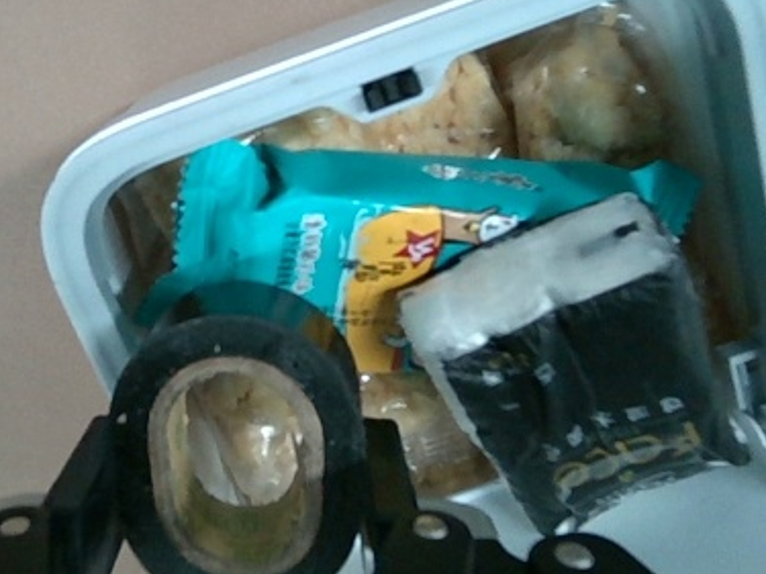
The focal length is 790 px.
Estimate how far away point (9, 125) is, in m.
0.26
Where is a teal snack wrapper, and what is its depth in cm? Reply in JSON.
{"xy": [333, 227], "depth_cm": 15.8}
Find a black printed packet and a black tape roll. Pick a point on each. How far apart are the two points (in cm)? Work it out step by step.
Black printed packet: pixel (560, 336), depth ≈ 14.4 cm
Black tape roll: pixel (252, 340), depth ≈ 13.5 cm
Difference across the image ≈ 5.6 cm
Depth difference = 14.4 - 13.5 = 0.9 cm
Distance = √(difference across the image² + depth difference²) = √(5.6² + 0.9²) = 5.7 cm
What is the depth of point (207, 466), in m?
0.14
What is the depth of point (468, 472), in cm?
18.2
